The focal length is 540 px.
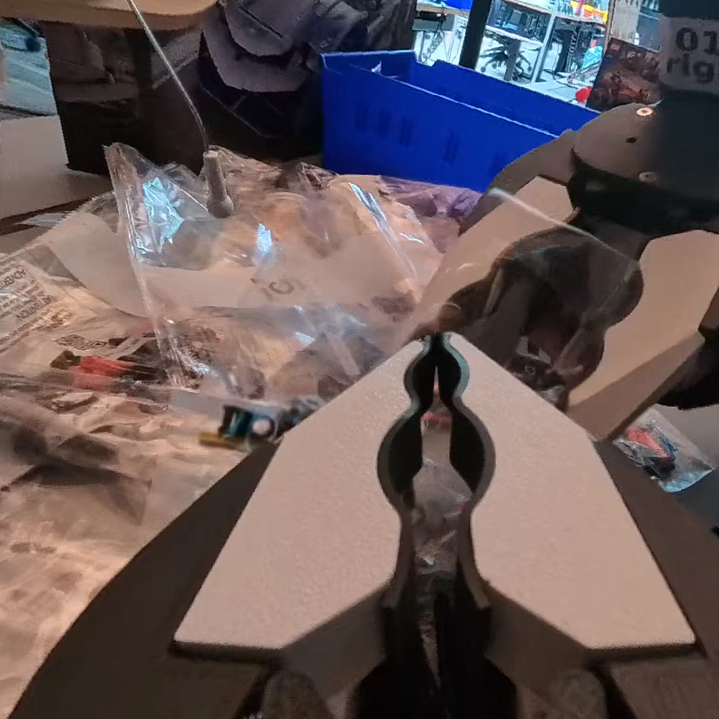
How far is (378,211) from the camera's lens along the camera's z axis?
36.5cm

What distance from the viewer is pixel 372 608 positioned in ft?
0.219

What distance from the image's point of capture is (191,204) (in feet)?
1.159

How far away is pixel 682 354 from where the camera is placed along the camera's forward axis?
13.6 centimetres

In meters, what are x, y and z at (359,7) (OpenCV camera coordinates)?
(0.007, -0.351, 0.576)

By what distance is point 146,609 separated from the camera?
7.1cm

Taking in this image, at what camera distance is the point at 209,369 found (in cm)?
25.5

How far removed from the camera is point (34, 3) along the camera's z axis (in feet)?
0.646

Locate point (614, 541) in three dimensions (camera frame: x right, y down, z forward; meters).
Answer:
(0.036, 0.026, 0.070)

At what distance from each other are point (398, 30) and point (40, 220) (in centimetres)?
46.1

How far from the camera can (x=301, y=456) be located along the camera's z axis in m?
0.093

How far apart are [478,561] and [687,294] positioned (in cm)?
11.8

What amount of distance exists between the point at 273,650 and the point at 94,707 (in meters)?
0.019

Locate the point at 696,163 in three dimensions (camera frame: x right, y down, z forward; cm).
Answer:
(11.5, -6.6, 17.2)

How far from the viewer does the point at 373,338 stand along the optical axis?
12.03 inches
